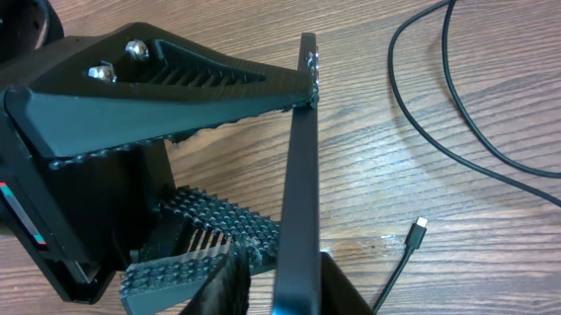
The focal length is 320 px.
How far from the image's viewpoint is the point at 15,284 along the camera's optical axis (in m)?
0.37

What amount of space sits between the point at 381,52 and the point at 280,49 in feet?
0.37

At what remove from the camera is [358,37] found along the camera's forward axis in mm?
343

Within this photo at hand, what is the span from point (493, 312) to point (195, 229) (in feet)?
0.83

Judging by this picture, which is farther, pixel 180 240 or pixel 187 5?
pixel 187 5

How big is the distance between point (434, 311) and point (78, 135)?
293 millimetres

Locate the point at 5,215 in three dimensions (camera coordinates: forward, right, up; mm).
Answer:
(100, -85, -18)

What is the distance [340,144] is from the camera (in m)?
0.32

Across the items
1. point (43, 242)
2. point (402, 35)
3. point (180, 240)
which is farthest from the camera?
point (402, 35)

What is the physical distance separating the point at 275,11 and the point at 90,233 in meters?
0.34

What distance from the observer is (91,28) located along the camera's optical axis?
1.451 ft

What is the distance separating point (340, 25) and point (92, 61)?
0.31 metres

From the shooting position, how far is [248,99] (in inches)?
3.65

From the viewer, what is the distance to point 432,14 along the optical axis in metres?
0.33

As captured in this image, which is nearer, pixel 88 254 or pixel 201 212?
pixel 88 254

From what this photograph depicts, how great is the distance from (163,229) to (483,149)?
0.914ft

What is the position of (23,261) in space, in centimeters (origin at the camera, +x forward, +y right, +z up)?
(37.8, -30.0, -12.1)

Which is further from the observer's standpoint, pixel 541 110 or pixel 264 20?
pixel 264 20

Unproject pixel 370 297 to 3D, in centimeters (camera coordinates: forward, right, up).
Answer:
(28.2, 8.0, -12.4)

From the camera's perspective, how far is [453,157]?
28.8cm

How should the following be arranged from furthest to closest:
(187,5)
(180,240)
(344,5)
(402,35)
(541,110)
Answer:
1. (187,5)
2. (344,5)
3. (402,35)
4. (541,110)
5. (180,240)

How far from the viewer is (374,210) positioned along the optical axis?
0.30 meters

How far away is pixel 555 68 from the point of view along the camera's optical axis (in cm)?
28.8
